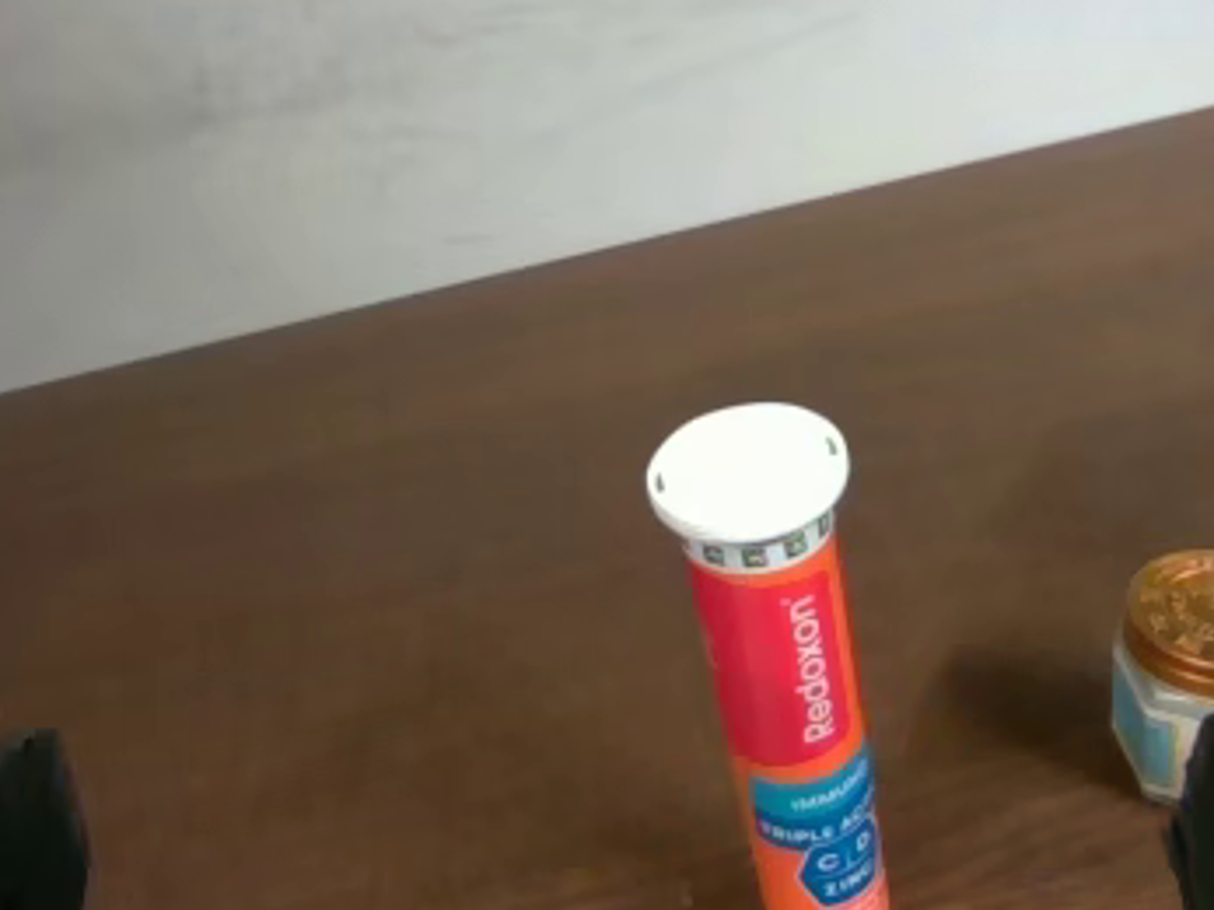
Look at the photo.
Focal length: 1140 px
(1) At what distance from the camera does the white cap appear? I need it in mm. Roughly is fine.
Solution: 183 mm
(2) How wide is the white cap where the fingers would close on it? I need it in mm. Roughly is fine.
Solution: 32 mm
